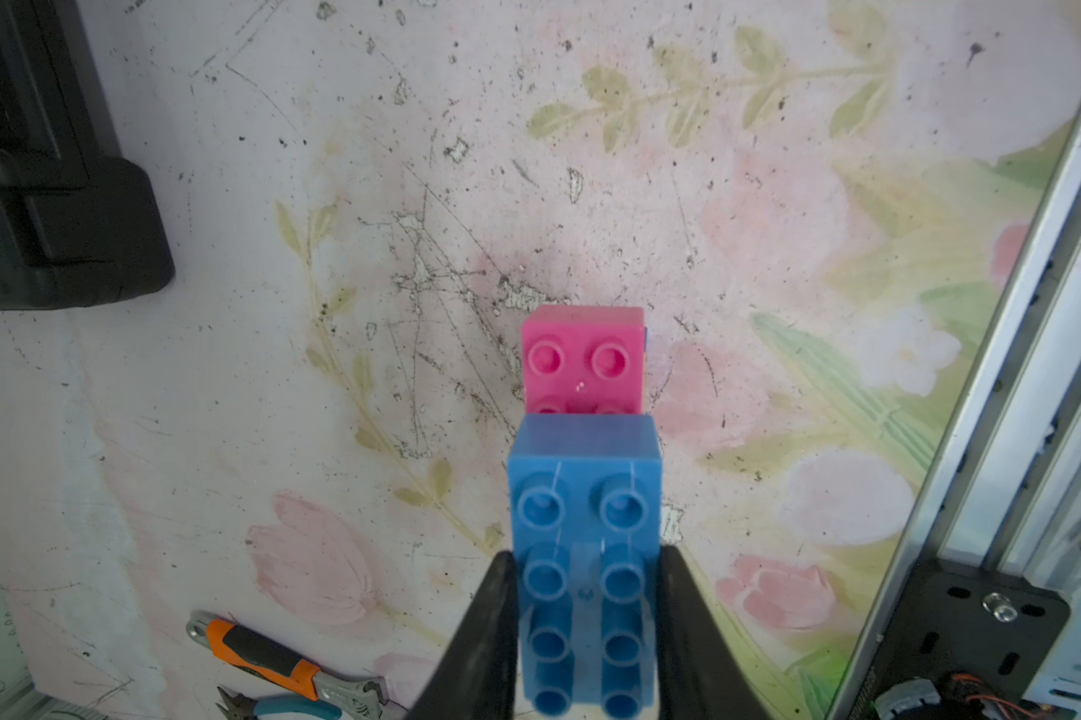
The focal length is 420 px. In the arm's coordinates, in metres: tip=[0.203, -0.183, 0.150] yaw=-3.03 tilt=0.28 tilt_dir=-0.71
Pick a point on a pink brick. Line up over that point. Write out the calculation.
Pink brick: at (581, 357)
Where the gripper would land: (586, 574)
Error right in the picture ≈ -0.004 m
Error up in the picture ≈ 0.042 m
Picture right, in the arm's axes = (cos(yaw), sin(yaw)) = (cos(-3.03), sin(-3.03)) = (-0.994, -0.111)
Picture up, in the arm's axes = (-sin(yaw), cos(yaw)) = (0.111, -0.994)
Move = error right * picture right + error up * picture up = -0.004 * (-0.994, -0.111) + 0.042 * (0.111, -0.994) = (0.009, -0.041) m
Target = tip + move = (0.203, -0.183) + (0.009, -0.041) = (0.212, -0.224) m
Length of the move = sqrt(0.009^2 + (-0.041)^2) = 0.042 m
Already lined up (within 0.02 m)? 0.042 >= 0.02, so no
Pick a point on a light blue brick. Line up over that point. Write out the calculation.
Light blue brick: at (585, 454)
Where the gripper would land: (586, 574)
Error right in the picture ≈ 0.001 m
Error up in the picture ≈ 0.031 m
Picture right, in the arm's axes = (cos(yaw), sin(yaw)) = (cos(-3.03), sin(-3.03)) = (-0.994, -0.111)
Picture up, in the arm's axes = (-sin(yaw), cos(yaw)) = (0.111, -0.994)
Move = error right * picture right + error up * picture up = 0.001 * (-0.994, -0.111) + 0.031 * (0.111, -0.994) = (0.002, -0.031) m
Target = tip + move = (0.203, -0.183) + (0.002, -0.031) = (0.205, -0.214) m
Length of the move = sqrt(0.002^2 + (-0.031)^2) = 0.031 m
Already lined up (within 0.02 m)? 0.031 >= 0.02, so no
